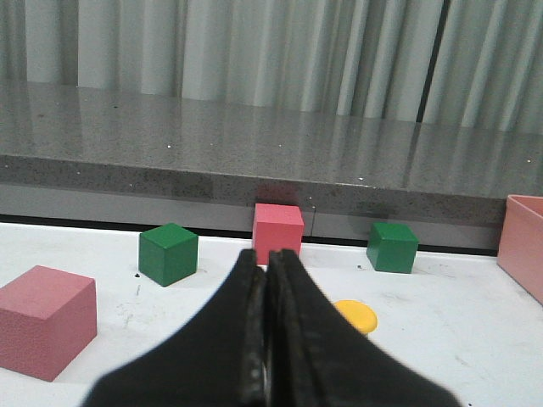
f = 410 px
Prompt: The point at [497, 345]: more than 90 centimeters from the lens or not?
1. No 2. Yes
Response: 1.

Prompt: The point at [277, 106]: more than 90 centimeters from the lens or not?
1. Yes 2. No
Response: 1.

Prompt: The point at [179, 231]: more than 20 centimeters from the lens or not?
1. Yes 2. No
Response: 1.

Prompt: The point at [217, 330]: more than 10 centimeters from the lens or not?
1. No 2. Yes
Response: 1.

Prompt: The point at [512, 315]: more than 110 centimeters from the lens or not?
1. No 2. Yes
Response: 1.

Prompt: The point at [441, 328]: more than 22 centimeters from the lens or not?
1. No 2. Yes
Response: 2.

